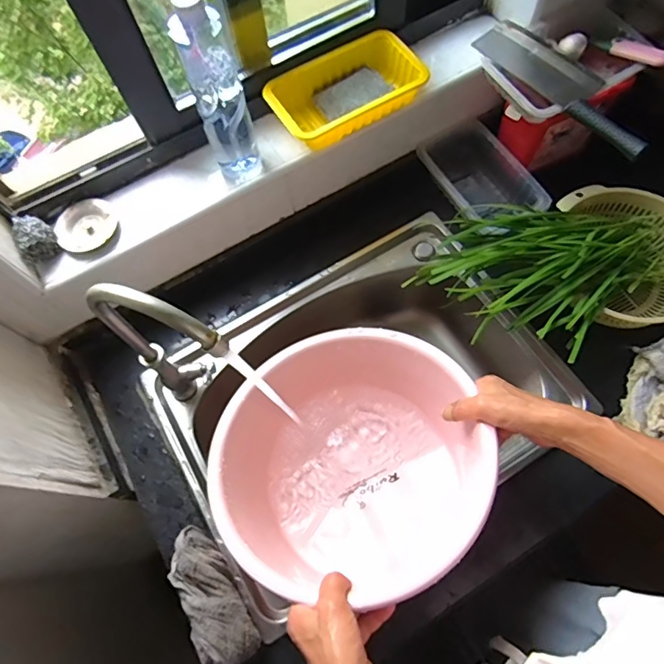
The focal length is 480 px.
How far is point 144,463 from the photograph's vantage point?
27.10 inches

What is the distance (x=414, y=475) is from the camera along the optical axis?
665mm

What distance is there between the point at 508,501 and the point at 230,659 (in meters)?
0.399

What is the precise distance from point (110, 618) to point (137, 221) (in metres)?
0.688

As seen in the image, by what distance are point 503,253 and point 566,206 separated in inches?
6.97

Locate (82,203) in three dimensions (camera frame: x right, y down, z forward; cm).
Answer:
(-34.3, -17.6, 65.5)

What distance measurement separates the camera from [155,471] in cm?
67.9

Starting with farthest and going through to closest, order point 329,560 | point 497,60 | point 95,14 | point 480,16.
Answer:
point 480,16 → point 497,60 → point 329,560 → point 95,14

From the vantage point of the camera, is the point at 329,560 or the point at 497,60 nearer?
the point at 329,560

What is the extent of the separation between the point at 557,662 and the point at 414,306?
592mm

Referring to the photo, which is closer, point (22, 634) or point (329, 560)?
point (329, 560)

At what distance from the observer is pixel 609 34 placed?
2.311 feet

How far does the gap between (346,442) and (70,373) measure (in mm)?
424

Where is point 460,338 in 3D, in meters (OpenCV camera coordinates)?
(0.241, 0.013, 0.897)

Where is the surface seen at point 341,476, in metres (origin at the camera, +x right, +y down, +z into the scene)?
(0.013, 0.209, 0.690)

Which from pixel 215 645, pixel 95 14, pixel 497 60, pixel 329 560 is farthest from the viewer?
pixel 497 60

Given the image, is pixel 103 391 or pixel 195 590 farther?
pixel 103 391

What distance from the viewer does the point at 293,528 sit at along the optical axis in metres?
0.652

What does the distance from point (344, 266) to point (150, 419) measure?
0.386m

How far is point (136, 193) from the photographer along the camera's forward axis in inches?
26.31

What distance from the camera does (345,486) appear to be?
68.0 centimetres

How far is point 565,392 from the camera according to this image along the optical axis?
694mm

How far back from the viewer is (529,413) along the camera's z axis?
515 mm
